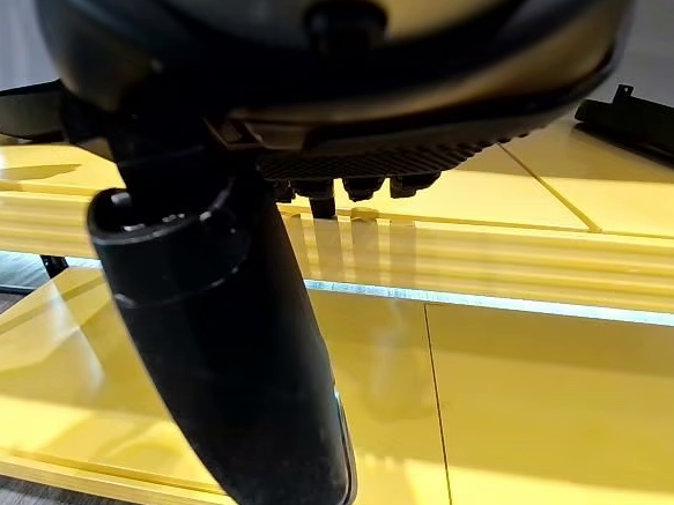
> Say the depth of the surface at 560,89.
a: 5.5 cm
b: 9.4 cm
a
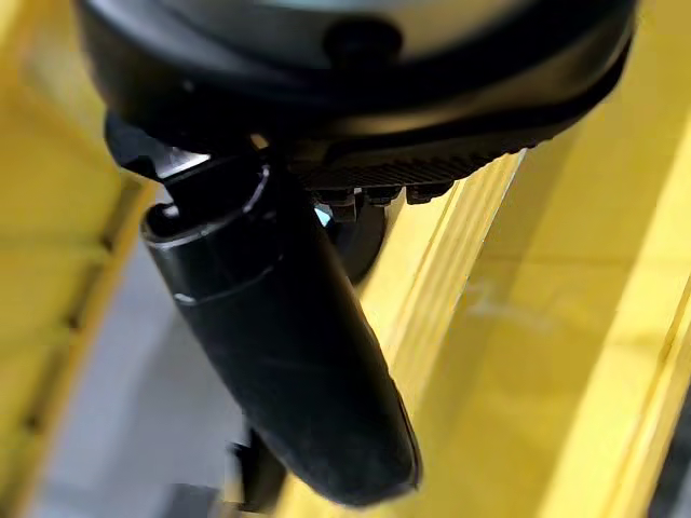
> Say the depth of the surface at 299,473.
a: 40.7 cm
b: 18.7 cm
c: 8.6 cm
c
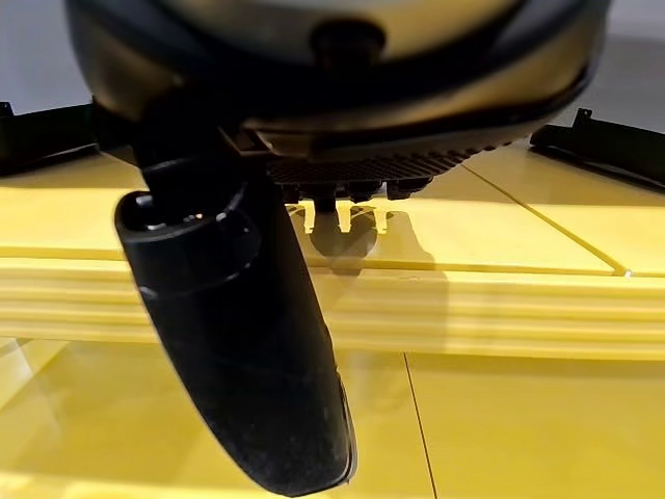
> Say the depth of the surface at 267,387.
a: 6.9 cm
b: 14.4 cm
a
